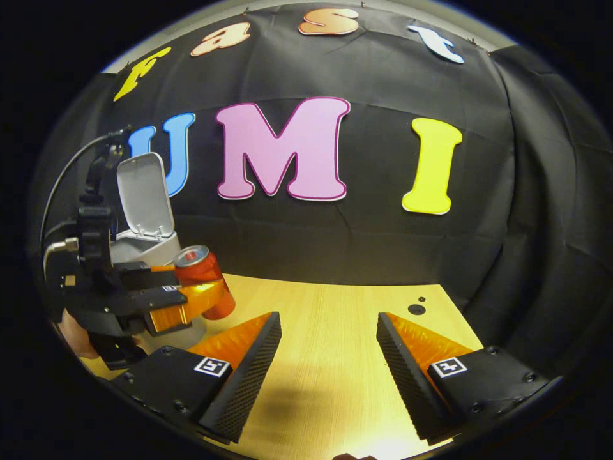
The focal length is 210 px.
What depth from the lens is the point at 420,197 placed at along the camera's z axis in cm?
46.5

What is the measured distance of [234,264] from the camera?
2.117 feet

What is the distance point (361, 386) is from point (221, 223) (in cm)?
58.8

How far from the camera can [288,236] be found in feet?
1.860

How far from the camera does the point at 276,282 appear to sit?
653 mm

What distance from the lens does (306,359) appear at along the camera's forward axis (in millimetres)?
347

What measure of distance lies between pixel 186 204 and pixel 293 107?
0.442 meters

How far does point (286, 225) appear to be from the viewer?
549mm

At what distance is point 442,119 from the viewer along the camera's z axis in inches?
14.64

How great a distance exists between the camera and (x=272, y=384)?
276 mm

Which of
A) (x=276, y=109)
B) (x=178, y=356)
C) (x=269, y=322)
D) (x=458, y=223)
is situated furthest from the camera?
(x=458, y=223)

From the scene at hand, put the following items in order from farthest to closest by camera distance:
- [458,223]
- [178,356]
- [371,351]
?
[458,223] → [371,351] → [178,356]

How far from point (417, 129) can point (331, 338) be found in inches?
24.23

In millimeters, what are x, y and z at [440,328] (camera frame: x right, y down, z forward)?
(353, 297, 395)

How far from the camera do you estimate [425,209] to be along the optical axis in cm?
47.7

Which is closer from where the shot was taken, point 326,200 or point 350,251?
point 326,200

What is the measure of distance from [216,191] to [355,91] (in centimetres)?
47.5

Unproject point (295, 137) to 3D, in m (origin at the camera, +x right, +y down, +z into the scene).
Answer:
(-0.030, -0.248, 0.439)

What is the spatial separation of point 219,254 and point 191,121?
19.17 inches

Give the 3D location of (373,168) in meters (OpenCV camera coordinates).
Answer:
(0.159, -0.170, 0.452)

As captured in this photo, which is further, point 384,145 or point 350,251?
point 350,251

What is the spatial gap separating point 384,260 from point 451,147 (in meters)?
0.423
